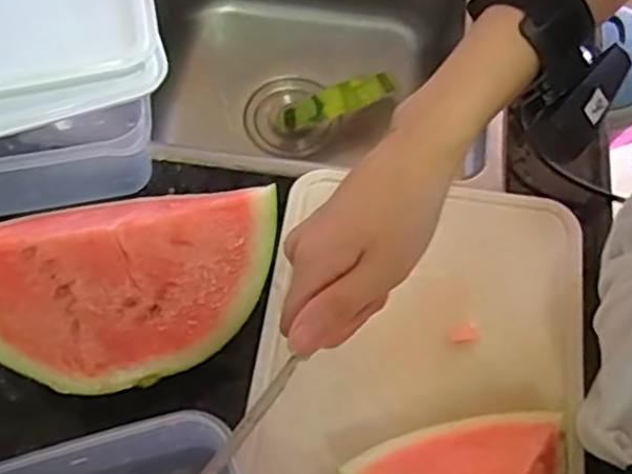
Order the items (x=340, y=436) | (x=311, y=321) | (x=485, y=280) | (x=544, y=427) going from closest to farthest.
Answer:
(x=311, y=321) → (x=544, y=427) → (x=340, y=436) → (x=485, y=280)

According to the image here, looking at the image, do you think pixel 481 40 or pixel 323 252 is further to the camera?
pixel 481 40

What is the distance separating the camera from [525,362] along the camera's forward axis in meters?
0.476

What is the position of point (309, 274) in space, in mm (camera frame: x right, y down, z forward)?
(-3, 18, 343)

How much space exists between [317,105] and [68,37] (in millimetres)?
328

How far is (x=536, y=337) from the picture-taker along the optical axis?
484 mm

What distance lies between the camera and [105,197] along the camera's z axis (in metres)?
0.527

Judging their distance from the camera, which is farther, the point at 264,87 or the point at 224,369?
the point at 264,87

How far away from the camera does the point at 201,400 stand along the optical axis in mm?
461

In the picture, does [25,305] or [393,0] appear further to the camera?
[393,0]

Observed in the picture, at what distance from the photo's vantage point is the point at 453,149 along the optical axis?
1.171 feet

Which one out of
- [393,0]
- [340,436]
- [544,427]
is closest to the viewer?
[544,427]

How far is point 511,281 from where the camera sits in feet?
1.660

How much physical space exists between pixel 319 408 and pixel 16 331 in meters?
0.194

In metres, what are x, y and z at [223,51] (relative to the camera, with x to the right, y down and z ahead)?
(-0.108, -0.216, 0.835)

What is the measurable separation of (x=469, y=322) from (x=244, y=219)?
7.02 inches

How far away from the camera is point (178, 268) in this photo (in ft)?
1.391

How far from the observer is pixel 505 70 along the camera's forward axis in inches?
14.36

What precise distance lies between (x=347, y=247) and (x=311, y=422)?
15.8 cm

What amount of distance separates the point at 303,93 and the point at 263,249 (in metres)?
0.435

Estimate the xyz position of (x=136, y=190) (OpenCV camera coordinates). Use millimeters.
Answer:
(-136, -35, 534)

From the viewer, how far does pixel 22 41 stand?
0.500m

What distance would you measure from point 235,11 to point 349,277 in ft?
1.962
